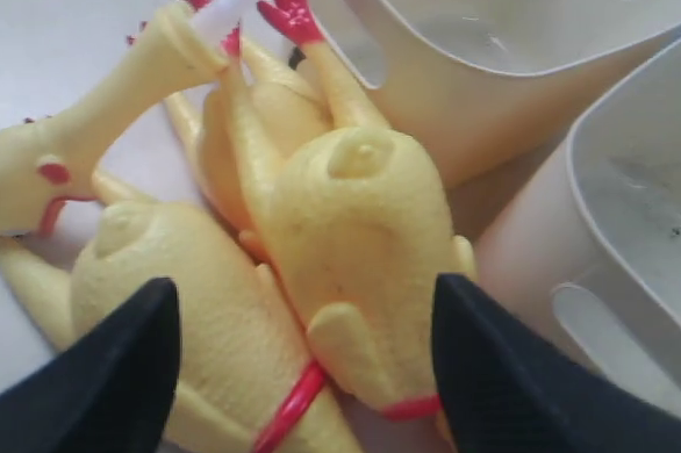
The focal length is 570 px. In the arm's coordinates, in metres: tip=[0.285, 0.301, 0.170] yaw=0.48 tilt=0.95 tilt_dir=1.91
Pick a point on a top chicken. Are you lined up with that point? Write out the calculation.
Top chicken: pixel (360, 210)
Spot straight below the gripper: (230, 426)
Error right in the image ≈ 0.039 m
Error up in the image ≈ 0.068 m
Image right, in the arm's axes = (cos(yaw), sin(yaw)) = (cos(0.48), sin(0.48)) = (0.887, 0.462)
Image up, in the arm's axes = (-sin(yaw), cos(yaw)) = (-0.462, 0.887)
Move = error right × image right + error up × image up = 0.039 × (0.887, 0.462) + 0.068 × (-0.462, 0.887) = (0.003, 0.078) m
New position = tip + move = (0.285, 0.301) + (0.003, 0.078) = (0.288, 0.379) m
Length of the move = √(0.003² + 0.078²) = 0.078 m
Lined up (within 0.02 m)? 0.078 ≥ 0.02, so no
